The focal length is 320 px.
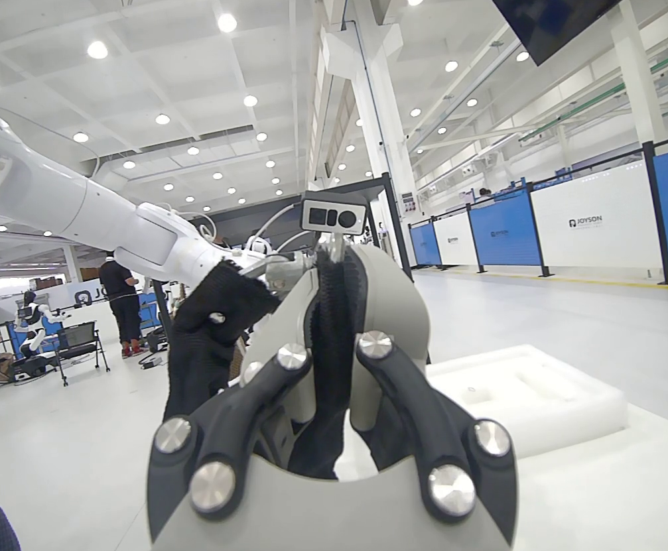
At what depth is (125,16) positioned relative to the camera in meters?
3.176

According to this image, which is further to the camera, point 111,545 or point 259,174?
point 259,174

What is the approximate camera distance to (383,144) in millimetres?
3779

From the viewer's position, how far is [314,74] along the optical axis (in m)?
4.600

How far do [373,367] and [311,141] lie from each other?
21.224 ft

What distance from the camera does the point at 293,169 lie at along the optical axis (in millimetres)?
6536

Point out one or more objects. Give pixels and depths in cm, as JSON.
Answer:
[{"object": "white foam tray", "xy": [529, 398], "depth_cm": 41.3}]

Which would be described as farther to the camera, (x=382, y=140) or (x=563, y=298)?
(x=382, y=140)

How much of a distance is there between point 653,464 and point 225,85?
5.447 meters

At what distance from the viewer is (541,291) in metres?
3.208

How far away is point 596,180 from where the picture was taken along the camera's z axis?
2826mm

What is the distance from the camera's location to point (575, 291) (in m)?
2.963

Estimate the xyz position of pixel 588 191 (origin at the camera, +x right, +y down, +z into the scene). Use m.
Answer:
(2.454, -0.804, 2.909)

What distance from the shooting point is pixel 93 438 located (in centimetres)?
211.2

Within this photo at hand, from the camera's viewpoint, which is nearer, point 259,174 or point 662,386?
point 662,386

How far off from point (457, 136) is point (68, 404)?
263.18 inches

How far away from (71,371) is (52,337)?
0.512m

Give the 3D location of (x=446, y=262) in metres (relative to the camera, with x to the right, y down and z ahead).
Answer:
(1.888, -0.204, 5.402)
